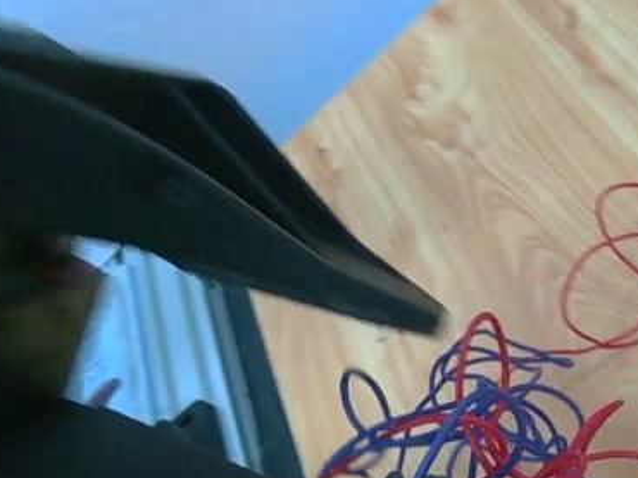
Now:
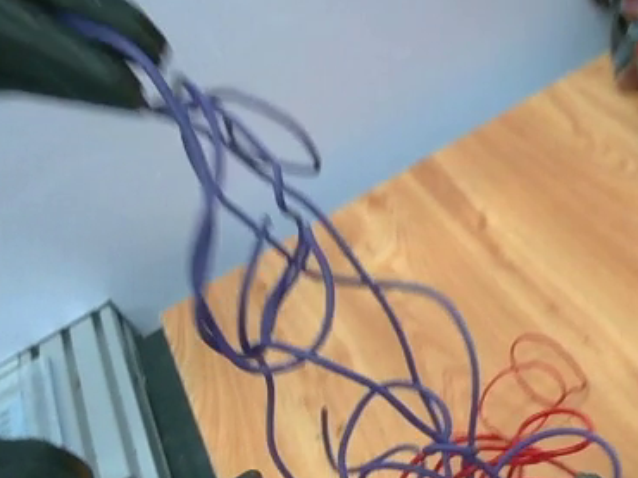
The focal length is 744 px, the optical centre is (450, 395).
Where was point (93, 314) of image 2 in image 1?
hidden
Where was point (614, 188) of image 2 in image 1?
out of view
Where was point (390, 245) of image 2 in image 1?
[459, 74]
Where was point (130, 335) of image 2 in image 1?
hidden
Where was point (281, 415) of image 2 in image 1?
hidden
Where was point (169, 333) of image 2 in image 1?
hidden
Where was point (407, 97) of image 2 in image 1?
out of view
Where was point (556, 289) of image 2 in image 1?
out of view
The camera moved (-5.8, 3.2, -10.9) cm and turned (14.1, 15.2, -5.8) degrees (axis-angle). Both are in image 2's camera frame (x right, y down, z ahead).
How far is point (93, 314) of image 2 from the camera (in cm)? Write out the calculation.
In image 1: hidden, so can't triangulate
Depth ≈ 64.3 cm
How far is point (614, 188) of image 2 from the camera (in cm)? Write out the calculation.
In image 1: out of view, so can't triangulate
Depth ≈ 55.0 cm
